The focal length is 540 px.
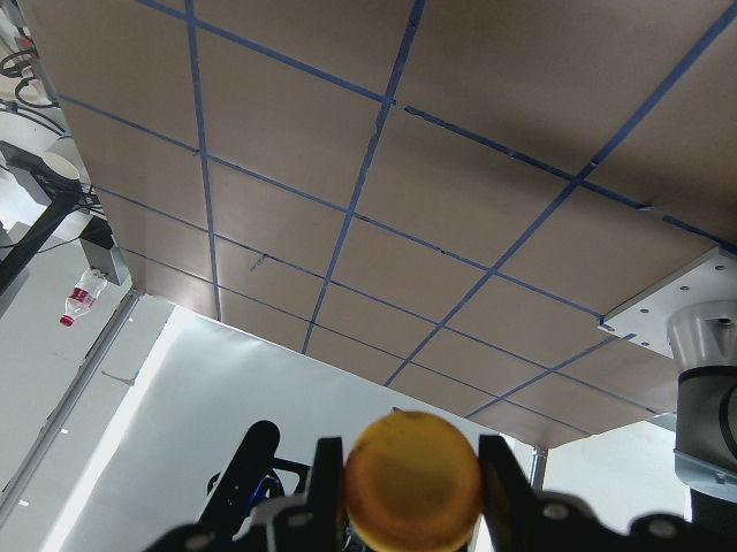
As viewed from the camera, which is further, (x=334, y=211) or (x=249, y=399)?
(x=249, y=399)

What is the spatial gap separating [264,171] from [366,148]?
0.624 feet

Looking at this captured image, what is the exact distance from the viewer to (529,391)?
1.198 metres

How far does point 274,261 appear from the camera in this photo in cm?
104.4

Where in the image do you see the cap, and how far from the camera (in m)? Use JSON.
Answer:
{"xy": [411, 482], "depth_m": 0.140}

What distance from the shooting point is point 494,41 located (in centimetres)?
51.0

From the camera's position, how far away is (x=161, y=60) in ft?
2.199

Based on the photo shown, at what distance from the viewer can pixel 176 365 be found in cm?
235.1

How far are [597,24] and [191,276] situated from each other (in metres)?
1.006

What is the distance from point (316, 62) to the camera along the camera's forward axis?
1.964 feet

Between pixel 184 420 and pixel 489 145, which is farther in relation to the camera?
pixel 184 420

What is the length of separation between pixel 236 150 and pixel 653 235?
573mm

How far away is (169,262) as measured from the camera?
120.3cm

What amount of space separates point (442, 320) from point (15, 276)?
2.918 ft

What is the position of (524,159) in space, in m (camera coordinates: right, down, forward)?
(0.179, -0.136, 0.624)

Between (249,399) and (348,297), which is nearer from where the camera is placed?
(348,297)

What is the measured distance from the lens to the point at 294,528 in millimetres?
109

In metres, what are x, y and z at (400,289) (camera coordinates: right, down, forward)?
(0.053, 0.024, 0.979)
